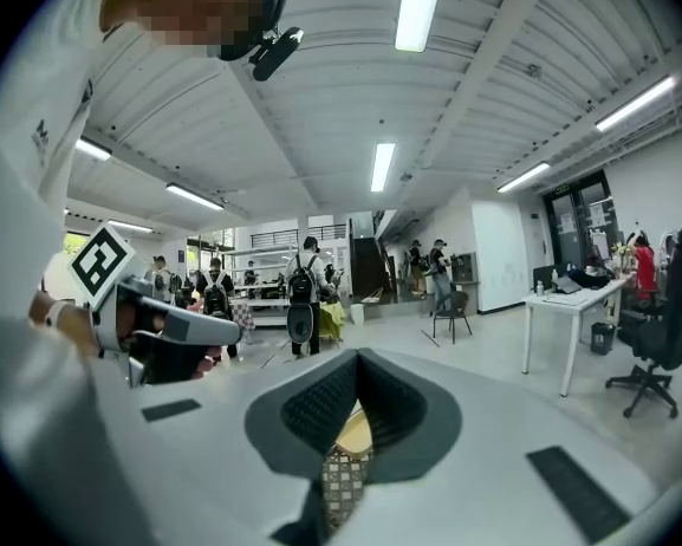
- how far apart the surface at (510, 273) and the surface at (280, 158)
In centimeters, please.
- Approx. 468.8 cm
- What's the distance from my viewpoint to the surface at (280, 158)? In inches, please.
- Approx. 83.8 in
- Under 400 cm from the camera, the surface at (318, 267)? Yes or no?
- Yes
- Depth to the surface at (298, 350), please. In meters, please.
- Approx. 2.364 m
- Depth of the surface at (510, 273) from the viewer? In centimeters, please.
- Approx. 279.6 cm
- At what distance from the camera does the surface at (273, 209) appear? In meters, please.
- Approx. 4.169 m
